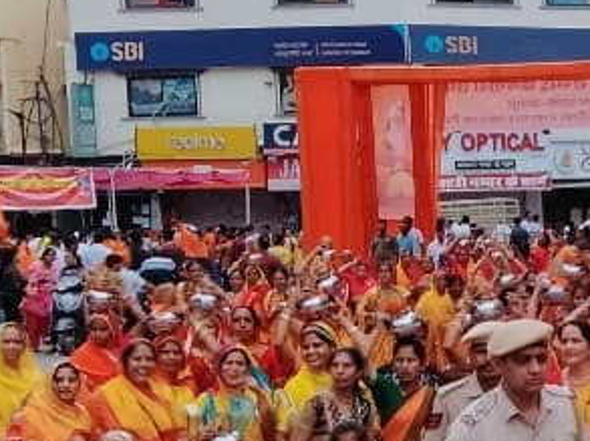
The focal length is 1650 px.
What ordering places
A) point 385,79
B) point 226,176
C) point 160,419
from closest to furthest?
point 160,419
point 385,79
point 226,176

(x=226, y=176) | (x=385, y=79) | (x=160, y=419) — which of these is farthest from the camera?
(x=226, y=176)

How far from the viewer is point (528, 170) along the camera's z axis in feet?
92.8

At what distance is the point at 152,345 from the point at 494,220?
23.6 metres

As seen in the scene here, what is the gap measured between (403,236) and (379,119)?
210 cm

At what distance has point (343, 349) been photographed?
26.0 ft

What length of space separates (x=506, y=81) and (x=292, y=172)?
2226cm

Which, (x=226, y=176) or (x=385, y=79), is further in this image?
(x=226, y=176)

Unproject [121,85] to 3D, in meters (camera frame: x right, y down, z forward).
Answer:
(-4.28, -3.33, 41.91)

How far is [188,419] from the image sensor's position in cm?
824

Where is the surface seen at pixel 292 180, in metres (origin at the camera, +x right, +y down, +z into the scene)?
(-0.04, -0.96, 40.05)

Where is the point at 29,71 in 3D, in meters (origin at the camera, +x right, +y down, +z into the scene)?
(-7.01, -3.92, 44.94)

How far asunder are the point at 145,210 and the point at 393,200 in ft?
71.5

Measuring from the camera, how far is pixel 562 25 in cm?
4204

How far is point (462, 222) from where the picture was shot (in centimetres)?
2687

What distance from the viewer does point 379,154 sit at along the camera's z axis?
18.8 m

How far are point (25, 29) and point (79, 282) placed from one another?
26100 mm

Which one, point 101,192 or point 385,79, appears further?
point 101,192

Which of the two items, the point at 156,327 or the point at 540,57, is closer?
the point at 156,327

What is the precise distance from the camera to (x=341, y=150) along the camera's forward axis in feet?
59.9

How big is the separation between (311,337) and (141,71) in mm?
34067

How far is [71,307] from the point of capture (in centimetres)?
1936

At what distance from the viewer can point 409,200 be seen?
62.1ft
